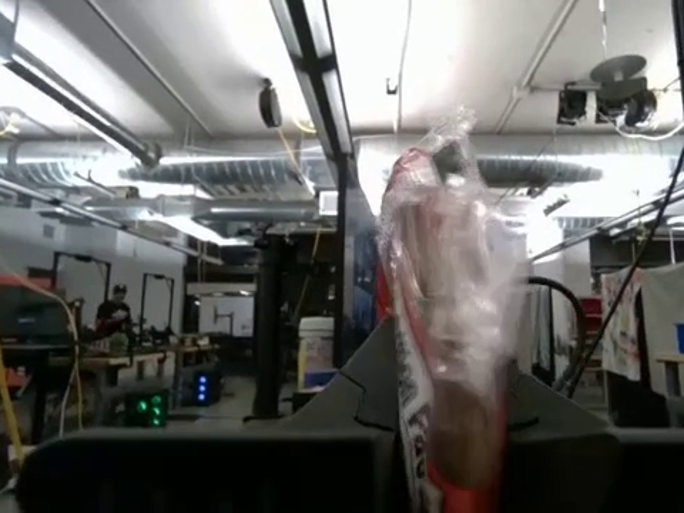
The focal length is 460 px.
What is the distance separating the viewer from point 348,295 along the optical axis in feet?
3.029

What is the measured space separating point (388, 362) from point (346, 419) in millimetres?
18

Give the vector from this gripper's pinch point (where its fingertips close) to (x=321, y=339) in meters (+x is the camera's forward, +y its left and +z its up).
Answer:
(1.136, 0.070, -0.204)

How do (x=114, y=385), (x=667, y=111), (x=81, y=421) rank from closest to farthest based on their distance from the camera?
1. (x=667, y=111)
2. (x=81, y=421)
3. (x=114, y=385)

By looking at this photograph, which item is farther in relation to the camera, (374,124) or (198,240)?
(198,240)

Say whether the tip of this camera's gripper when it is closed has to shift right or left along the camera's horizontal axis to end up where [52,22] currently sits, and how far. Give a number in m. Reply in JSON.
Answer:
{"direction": "left", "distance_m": 1.935}

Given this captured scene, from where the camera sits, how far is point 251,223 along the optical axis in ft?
17.898

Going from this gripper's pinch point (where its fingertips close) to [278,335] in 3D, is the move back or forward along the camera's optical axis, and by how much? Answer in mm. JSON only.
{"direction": "forward", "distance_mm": 931}

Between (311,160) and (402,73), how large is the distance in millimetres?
1287

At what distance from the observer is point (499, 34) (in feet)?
9.834

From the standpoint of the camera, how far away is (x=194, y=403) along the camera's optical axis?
5.886m

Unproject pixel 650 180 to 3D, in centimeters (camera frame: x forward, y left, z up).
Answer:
(382.4, -268.8, 66.5)

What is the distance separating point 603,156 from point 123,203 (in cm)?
487.9

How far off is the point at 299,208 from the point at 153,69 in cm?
207.0

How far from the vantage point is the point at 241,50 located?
3341 mm

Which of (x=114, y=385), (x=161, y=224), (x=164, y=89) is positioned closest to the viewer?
(x=164, y=89)

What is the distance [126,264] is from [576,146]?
4983mm

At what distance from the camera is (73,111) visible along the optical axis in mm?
3802

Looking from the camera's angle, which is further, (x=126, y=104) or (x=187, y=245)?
(x=187, y=245)

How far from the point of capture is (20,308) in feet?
14.004

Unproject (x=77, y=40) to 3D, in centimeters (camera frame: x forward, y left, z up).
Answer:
(334.7, 184.3, 151.2)

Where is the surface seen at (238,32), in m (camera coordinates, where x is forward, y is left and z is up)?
(3.155, 0.688, 1.509)

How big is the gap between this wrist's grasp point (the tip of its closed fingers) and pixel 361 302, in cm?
89.1

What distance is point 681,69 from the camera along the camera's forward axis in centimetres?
57.5

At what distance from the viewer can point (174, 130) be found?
4.401 metres

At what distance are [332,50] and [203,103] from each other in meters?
2.279

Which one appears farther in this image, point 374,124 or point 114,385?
point 114,385
